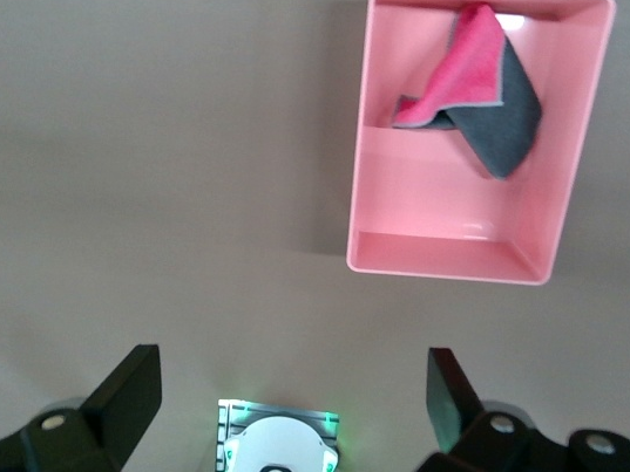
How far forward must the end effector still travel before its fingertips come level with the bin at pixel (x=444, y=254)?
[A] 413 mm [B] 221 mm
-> A
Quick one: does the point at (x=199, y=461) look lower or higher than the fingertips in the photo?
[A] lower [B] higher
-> A
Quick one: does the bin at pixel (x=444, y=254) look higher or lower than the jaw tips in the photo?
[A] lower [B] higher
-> B
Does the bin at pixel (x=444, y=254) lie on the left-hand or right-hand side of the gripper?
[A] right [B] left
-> A
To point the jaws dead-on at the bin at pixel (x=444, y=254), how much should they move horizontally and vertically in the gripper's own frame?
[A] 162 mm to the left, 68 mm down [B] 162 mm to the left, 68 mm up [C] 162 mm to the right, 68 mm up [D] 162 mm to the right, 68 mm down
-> D
